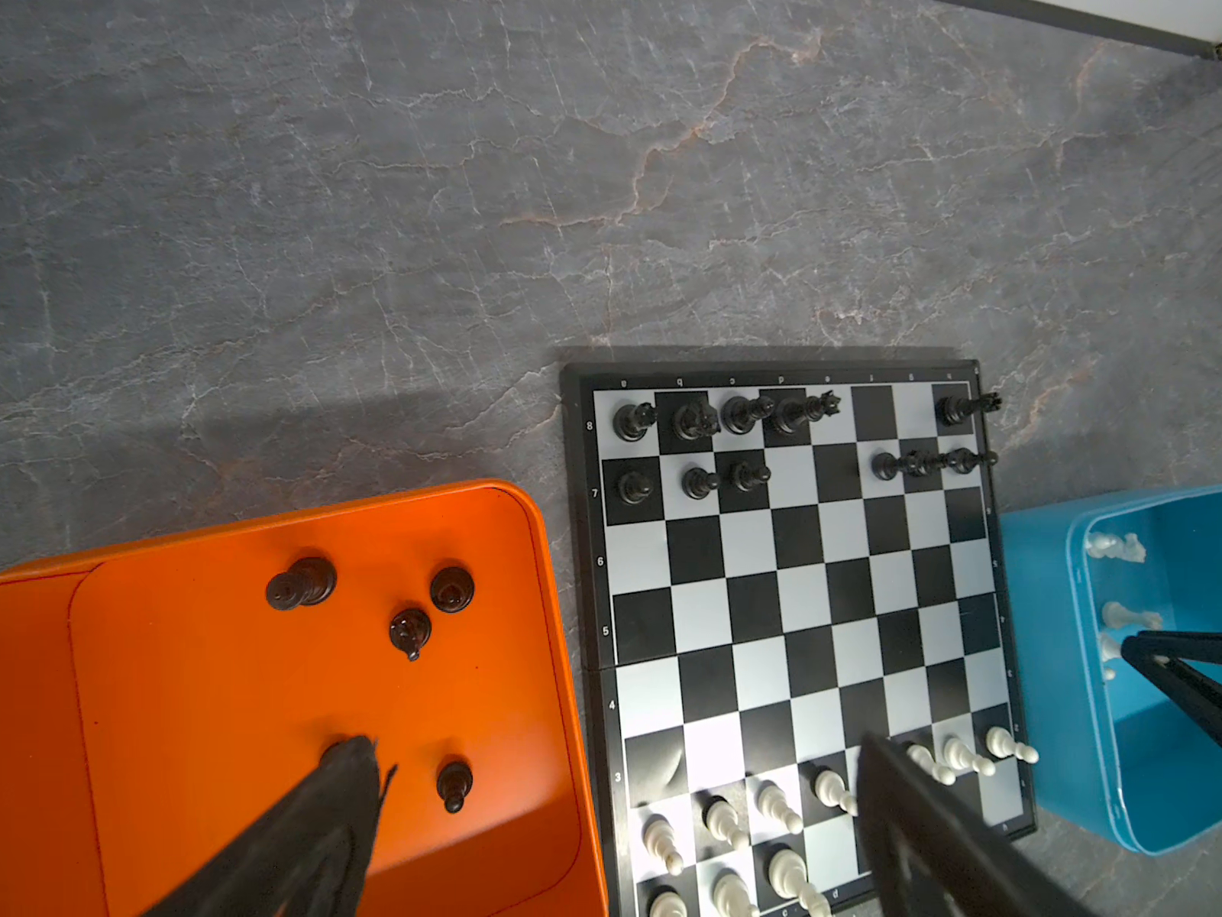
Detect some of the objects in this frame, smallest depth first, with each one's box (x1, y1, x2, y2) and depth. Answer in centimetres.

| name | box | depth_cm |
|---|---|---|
| black chess piece | [266, 557, 337, 611] | 20.9 |
| black chess piece | [390, 608, 432, 662] | 22.1 |
| black chess piece | [437, 760, 474, 814] | 23.0 |
| white chess piece | [642, 818, 685, 876] | 24.3 |
| black chess piece | [613, 403, 657, 442] | 25.0 |
| white chess piece | [704, 799, 750, 851] | 25.3 |
| black chess piece | [617, 470, 655, 505] | 25.6 |
| white chess piece | [767, 849, 831, 917] | 25.9 |
| black chess piece | [682, 466, 721, 500] | 26.1 |
| white chess piece | [757, 782, 804, 834] | 26.2 |
| black chess piece | [721, 396, 775, 434] | 27.2 |
| white chess piece | [813, 770, 858, 815] | 27.3 |
| chessboard | [561, 361, 1035, 917] | 28.3 |
| white chess piece | [942, 735, 996, 776] | 30.1 |
| white chess piece | [985, 726, 1040, 764] | 31.1 |
| black chess piece | [936, 392, 1003, 426] | 32.2 |

